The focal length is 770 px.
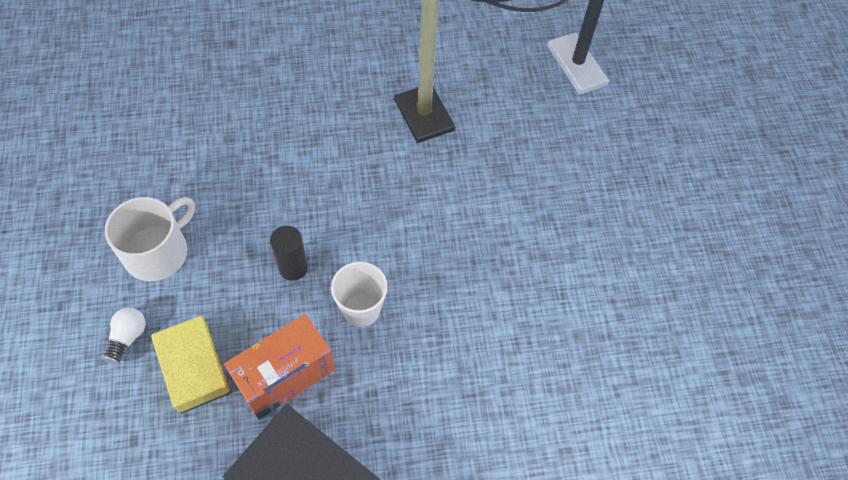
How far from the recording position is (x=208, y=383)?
38.47 inches

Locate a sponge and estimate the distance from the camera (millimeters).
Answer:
(190, 364), 988 millimeters

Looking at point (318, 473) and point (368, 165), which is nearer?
point (318, 473)

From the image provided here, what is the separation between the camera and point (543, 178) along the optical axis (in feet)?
3.879

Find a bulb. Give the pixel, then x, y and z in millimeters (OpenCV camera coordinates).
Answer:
[123,333], at (-391, 122, 1004)

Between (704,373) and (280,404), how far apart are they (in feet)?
1.860

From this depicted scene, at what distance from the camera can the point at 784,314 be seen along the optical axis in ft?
3.563

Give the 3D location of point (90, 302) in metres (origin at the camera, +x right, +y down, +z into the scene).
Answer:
(-0.459, 0.086, 1.061)

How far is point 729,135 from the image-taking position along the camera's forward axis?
1233mm

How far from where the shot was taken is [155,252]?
3.348 feet

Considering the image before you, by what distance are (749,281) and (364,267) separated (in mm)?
555

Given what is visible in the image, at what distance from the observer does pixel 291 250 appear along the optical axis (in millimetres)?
1014

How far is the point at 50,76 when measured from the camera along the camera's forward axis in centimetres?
124.6

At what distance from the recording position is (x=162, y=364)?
98.7 cm

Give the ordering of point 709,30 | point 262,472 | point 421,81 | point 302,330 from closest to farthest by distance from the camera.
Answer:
1. point 262,472
2. point 302,330
3. point 421,81
4. point 709,30

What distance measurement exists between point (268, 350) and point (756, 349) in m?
0.659

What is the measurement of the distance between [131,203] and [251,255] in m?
0.176

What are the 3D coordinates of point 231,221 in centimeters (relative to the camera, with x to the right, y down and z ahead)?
(-28.2, -2.7, 112.9)

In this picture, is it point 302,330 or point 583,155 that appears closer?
point 302,330
